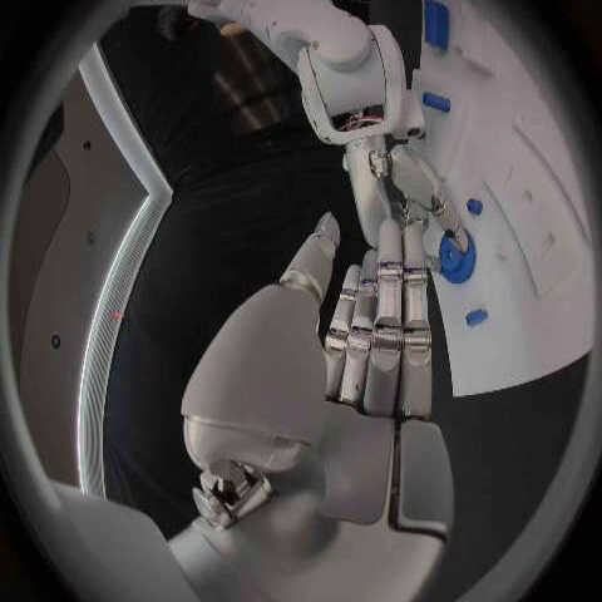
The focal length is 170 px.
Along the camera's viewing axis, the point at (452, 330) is 19.6 cm out.
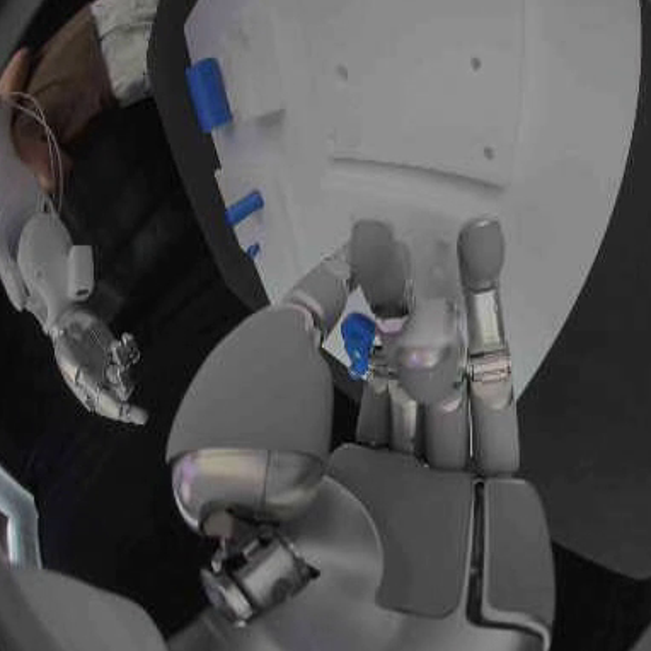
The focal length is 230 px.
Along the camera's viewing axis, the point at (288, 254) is 23.7 cm out.
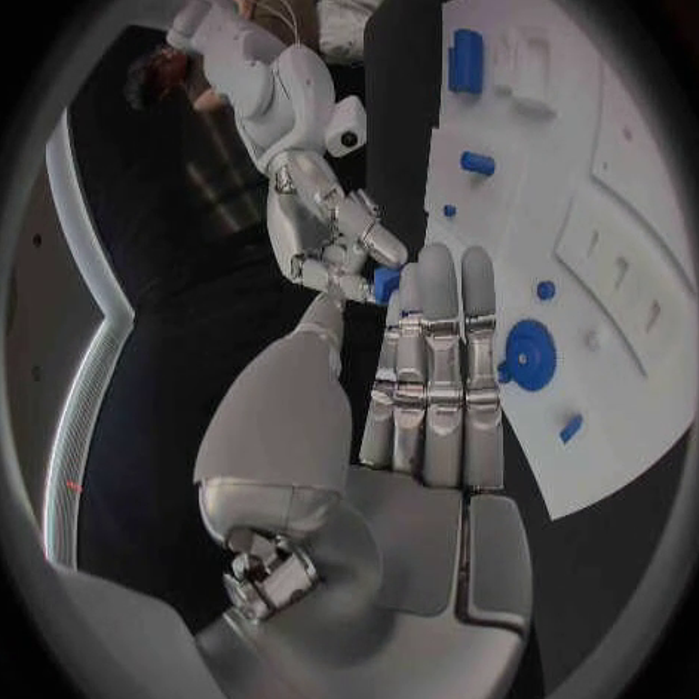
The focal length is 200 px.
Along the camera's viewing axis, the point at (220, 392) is 68.7 cm out.
